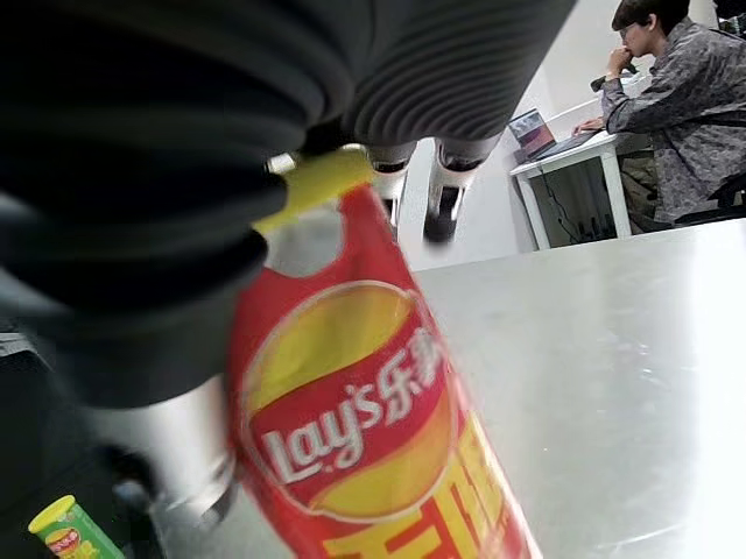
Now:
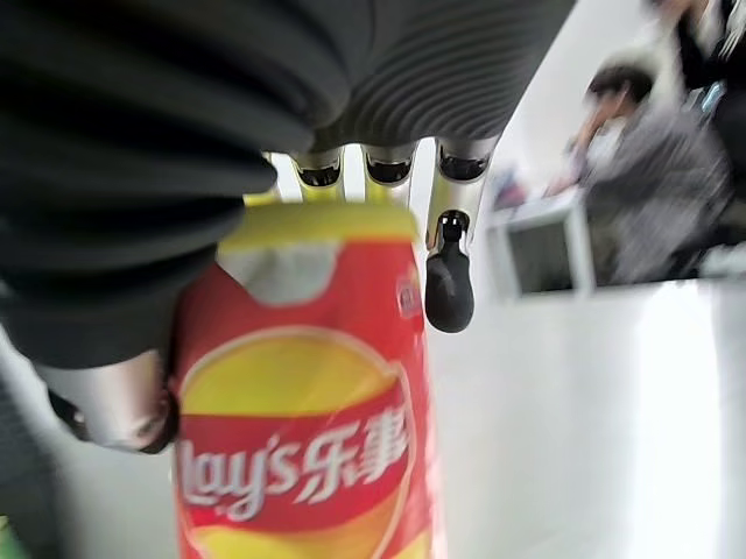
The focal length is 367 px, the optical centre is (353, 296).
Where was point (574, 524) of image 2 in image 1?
[649, 493]
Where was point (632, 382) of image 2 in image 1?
[699, 333]
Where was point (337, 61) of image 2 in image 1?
on the gripper
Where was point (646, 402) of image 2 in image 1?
[718, 354]
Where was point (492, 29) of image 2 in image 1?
on the gripper
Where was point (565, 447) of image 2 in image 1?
[630, 410]
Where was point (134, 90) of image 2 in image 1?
on the gripper
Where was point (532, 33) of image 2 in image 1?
on the gripper
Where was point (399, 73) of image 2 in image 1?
on the gripper
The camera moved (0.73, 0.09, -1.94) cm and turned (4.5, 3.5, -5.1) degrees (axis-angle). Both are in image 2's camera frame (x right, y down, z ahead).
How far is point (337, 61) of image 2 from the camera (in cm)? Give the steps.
Match in image 1: it moves with the camera, so can't triangulate
Depth ≈ 6.1 cm
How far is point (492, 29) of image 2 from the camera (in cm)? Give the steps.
Match in image 1: it moves with the camera, so can't triangulate
Depth ≈ 6.1 cm
